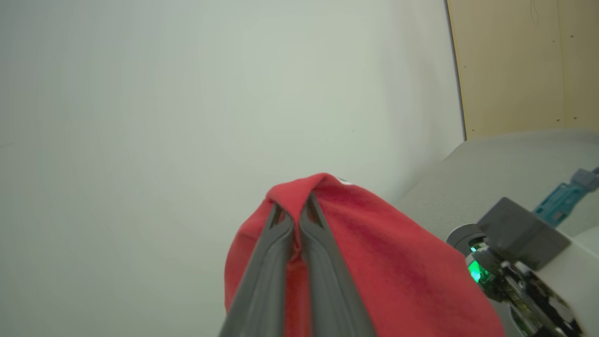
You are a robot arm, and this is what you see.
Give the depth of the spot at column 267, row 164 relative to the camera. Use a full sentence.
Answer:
Measured from the camera, the spot at column 267, row 164 is 0.725 meters away.
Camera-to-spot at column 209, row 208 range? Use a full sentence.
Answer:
The spot at column 209, row 208 appears at a camera distance of 0.628 meters.
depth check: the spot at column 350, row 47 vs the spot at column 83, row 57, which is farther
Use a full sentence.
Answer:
Comparing the spot at column 350, row 47 with the spot at column 83, row 57, the object at greater depth is the spot at column 350, row 47.
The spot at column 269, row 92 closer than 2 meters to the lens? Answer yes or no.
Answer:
yes
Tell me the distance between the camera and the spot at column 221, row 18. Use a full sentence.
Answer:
Looking through the camera, the spot at column 221, row 18 is about 0.576 meters away.
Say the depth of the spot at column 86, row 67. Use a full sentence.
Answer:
The spot at column 86, row 67 is at a depth of 0.472 meters.
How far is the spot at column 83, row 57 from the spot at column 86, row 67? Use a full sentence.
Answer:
Taking depth into account, the spot at column 83, row 57 and the spot at column 86, row 67 are 0.023 meters apart.
